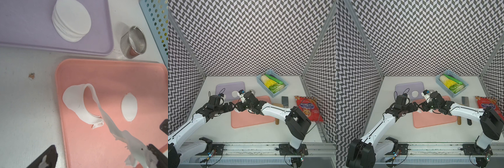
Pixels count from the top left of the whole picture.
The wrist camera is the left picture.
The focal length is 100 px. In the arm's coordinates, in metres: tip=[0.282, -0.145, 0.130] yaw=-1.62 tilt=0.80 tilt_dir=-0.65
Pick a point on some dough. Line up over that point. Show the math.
Dough: pixel (77, 103)
Spot straight below the gripper: (65, 124)
Error right in the image ≈ 0.023 m
Error up in the image ≈ 0.039 m
Image right, in the arm's axes = (cos(yaw), sin(yaw)) = (cos(-1.62), sin(-1.62)) = (-0.049, -0.999)
Image up, in the arm's axes = (-sin(yaw), cos(yaw)) = (0.999, -0.049)
Move = error right * image right + error up * image up = 0.023 * (-0.049, -0.999) + 0.039 * (0.999, -0.049) = (0.038, -0.025) m
Target = tip + move = (0.282, -0.145) + (0.038, -0.025) = (0.320, -0.170) m
Distance to move = sqrt(0.038^2 + (-0.025)^2) = 0.045 m
Lined up to begin with (within 0.02 m)? 0.045 >= 0.02, so no
